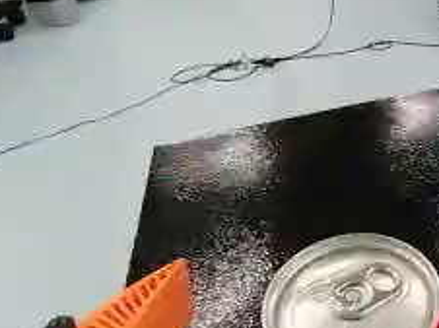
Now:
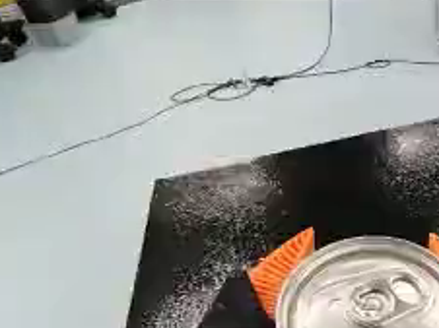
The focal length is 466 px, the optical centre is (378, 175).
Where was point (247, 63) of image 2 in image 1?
[247, 43]
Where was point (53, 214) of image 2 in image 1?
[54, 193]
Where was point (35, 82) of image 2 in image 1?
[35, 62]
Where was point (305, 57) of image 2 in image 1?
[307, 38]
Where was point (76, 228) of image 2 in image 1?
[77, 207]
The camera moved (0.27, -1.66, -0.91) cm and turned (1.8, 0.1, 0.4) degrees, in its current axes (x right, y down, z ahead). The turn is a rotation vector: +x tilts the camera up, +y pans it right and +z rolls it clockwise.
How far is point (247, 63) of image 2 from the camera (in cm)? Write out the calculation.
Same point in image 1: (247, 43)
Lens distortion: small
Without the rotation = (247, 43) rotated by (-1.8, -0.1, -0.4) degrees = (246, 60)
Disparity in y = 60 − 63 = -3 px, too small to triangulate
Estimated depth ≈ 299.0 cm
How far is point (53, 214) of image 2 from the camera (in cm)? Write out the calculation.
Same point in image 1: (54, 193)
Lens distortion: small
Without the rotation = (54, 193) rotated by (-1.8, -0.1, -0.4) degrees = (52, 210)
Disparity in y = 210 − 214 = -4 px, too small to triangulate
Estimated depth ≈ 175.0 cm
